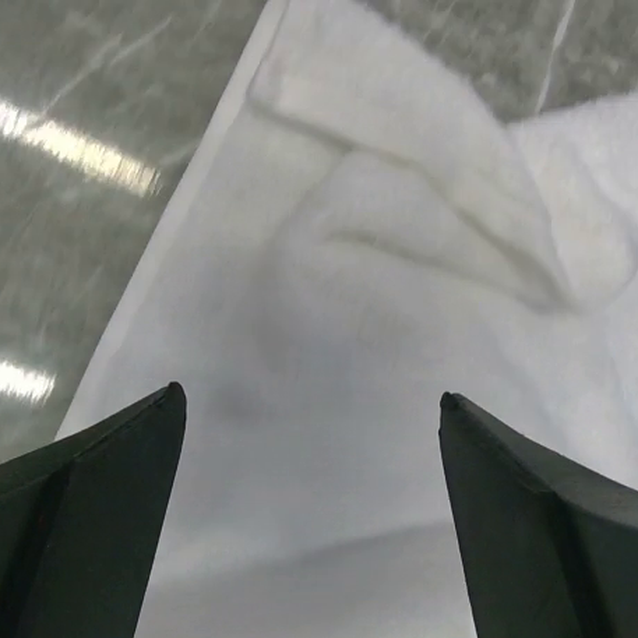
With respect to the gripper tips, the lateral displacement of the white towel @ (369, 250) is 2.3 centimeters right.
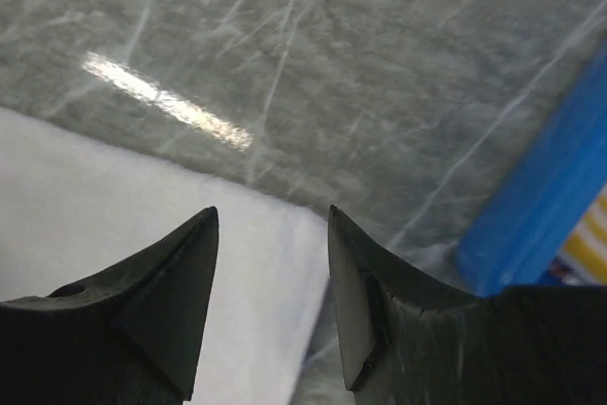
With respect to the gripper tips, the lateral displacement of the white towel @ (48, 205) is 16.7 centimeters left.
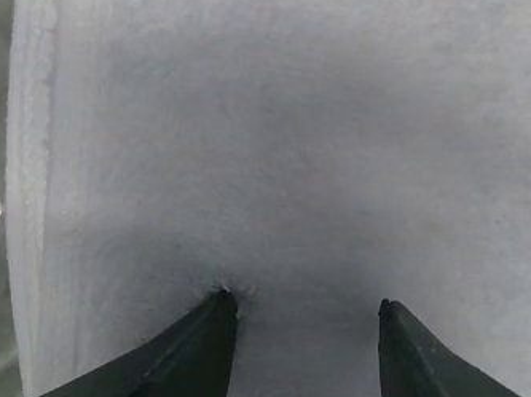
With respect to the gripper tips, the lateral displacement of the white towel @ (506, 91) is 5.1 centimeters right.
